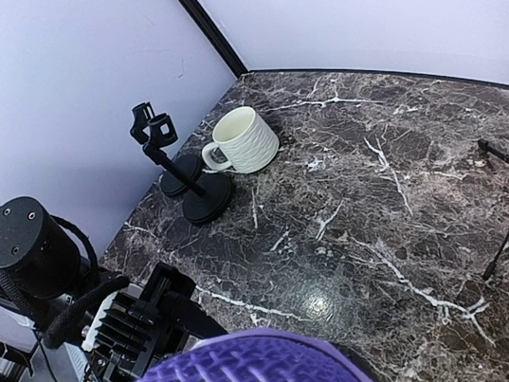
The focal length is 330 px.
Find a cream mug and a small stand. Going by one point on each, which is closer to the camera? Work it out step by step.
Cream mug: pixel (245, 140), depth ≈ 54.3 cm
Small stand: pixel (208, 198), depth ≈ 59.9 cm
Comparison: 54.3 < 59.9
Closer to the camera: cream mug
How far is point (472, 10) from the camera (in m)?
0.36
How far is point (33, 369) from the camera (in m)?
0.63
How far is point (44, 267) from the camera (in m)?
0.18
